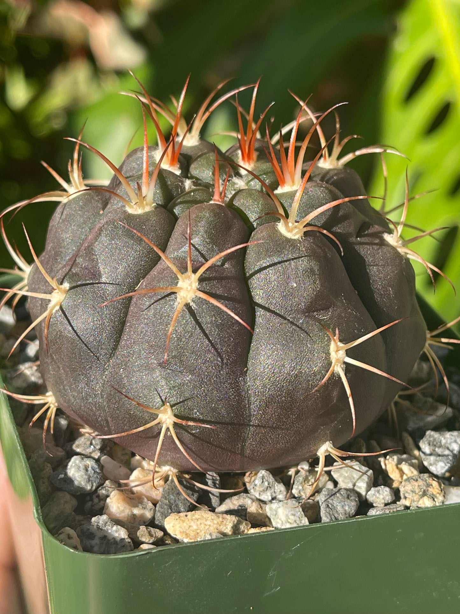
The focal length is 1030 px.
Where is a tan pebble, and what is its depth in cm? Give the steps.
Location: (203, 525)
Edge pixels: (164, 525), (250, 524)
Size in the image = √((250 - 164)² + (525 - 524)²) = 86 px
Real size ≈ 1.3 cm
Distance from the camera = focal length × real size / size in the image = 1030 × 1.3 / 86 = 15.6 cm
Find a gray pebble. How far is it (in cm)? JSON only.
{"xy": [104, 537], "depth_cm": 15.9}
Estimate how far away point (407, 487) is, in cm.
17.0
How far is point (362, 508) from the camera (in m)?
0.17
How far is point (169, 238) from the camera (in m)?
0.16
